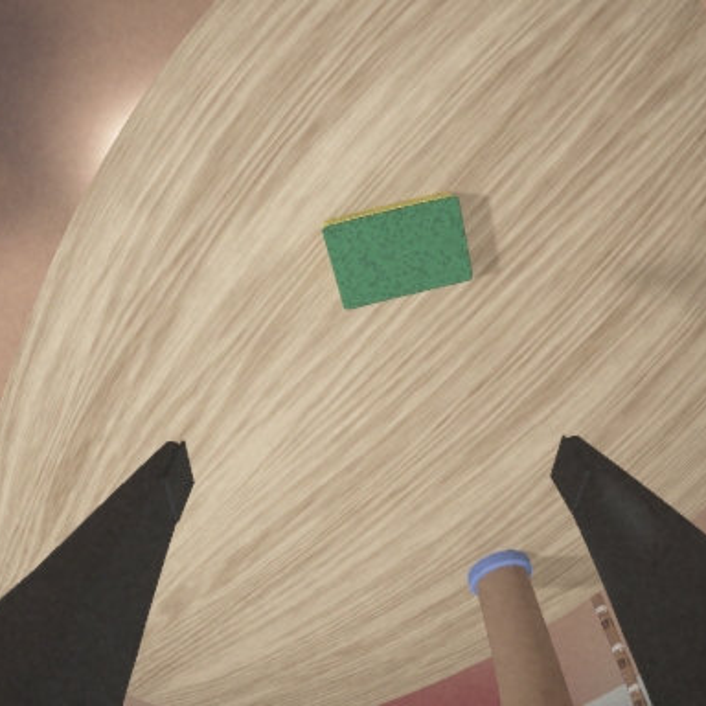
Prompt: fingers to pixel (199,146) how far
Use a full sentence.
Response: The gap from the gripper tips to pixel (199,146) is around 298 millimeters.

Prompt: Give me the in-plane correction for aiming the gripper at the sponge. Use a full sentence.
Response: The in-plane displacement between the gripper axis and the sponge amounts to 32 millimeters to the right and 13 millimeters up.

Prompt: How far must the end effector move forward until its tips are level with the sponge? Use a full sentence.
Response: The gripper's remaining advance to be level with the sponge is 229 millimeters.

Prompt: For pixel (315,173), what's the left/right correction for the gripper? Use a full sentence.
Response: To line the gripper up with pixel (315,173), it needs to move 28 millimeters to the left.

